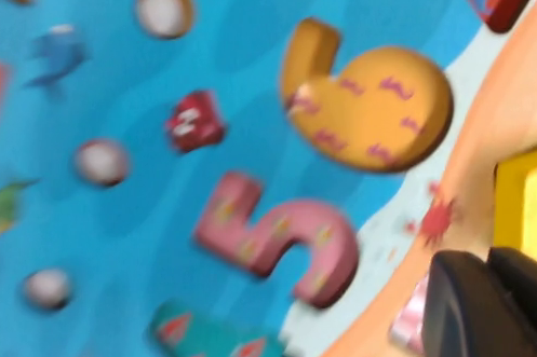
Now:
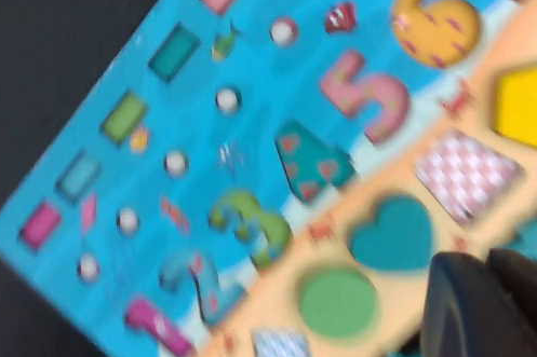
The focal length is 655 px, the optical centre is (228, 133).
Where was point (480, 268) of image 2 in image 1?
on the gripper
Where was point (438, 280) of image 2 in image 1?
on the gripper
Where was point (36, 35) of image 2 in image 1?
out of view
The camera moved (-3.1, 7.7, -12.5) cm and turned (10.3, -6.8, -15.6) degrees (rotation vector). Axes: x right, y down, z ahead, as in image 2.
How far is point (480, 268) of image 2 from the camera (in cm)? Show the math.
Match in image 1: it moves with the camera, so can't triangulate
Estimated depth ~ 10.4 cm
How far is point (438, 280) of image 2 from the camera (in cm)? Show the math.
Match in image 1: it moves with the camera, so can't triangulate
Estimated depth ~ 11.0 cm
